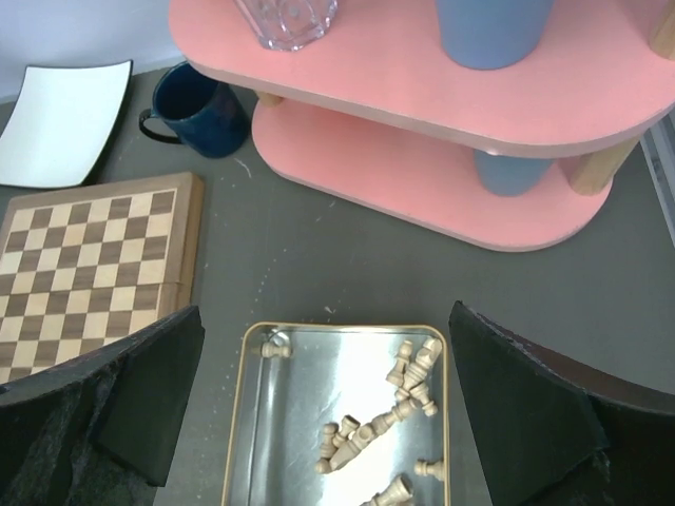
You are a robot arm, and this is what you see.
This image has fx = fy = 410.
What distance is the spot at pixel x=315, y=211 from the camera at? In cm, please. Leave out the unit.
47.1

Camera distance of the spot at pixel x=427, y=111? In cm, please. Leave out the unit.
24.6

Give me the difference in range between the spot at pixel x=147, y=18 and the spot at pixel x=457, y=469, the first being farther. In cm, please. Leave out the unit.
23.2

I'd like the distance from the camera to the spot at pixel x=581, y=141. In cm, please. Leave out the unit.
21.6

